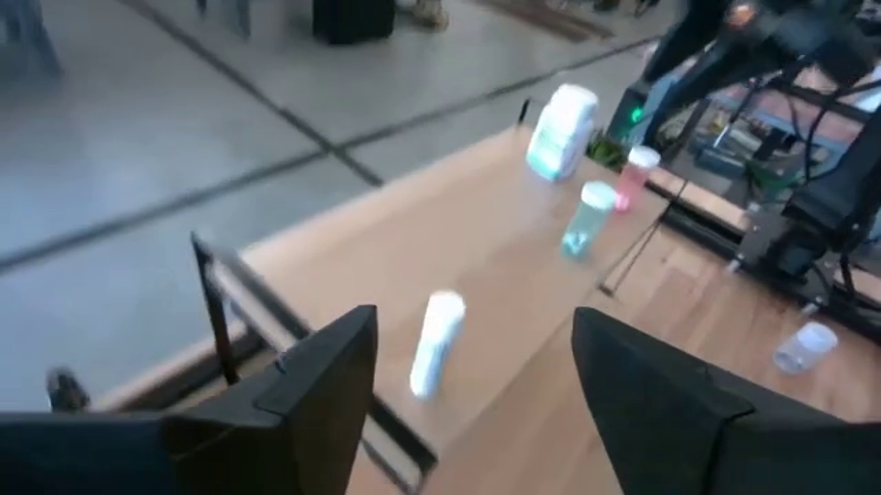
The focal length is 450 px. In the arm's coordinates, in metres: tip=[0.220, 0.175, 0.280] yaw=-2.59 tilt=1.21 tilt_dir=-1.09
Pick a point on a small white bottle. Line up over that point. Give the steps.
Small white bottle: pixel (445, 311)
Where the gripper would land: below the picture
Error right in the picture: about 0.004 m
Error up in the picture: about 0.071 m
Picture right, in the arm's axes = (cos(yaw), sin(yaw)) = (cos(-2.59), sin(-2.59)) = (-0.852, -0.524)
Picture up, in the arm's axes = (-sin(yaw), cos(yaw)) = (0.524, -0.852)
Move = error right * picture right + error up * picture up = 0.004 * (-0.852, -0.524) + 0.071 * (0.524, -0.852) = (0.034, -0.063) m
Goal = tip + move = (0.220, 0.175) + (0.034, -0.063) = (0.254, 0.112) m
Distance to move = sqrt(0.034^2 + (-0.063)^2) = 0.072 m
Lined up already (within 0.02 m)? 0.072 >= 0.02, so no
